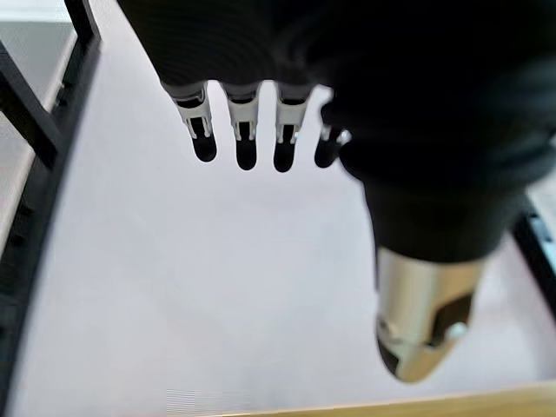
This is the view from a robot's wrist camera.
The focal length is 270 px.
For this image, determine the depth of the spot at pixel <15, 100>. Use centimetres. 21.2
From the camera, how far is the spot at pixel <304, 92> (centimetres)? 8.5
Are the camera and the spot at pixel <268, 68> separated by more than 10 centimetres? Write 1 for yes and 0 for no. 0
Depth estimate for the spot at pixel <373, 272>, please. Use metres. 0.260
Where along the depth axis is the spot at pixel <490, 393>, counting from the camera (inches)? 5.6
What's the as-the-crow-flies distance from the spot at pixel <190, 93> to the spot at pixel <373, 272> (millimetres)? 227
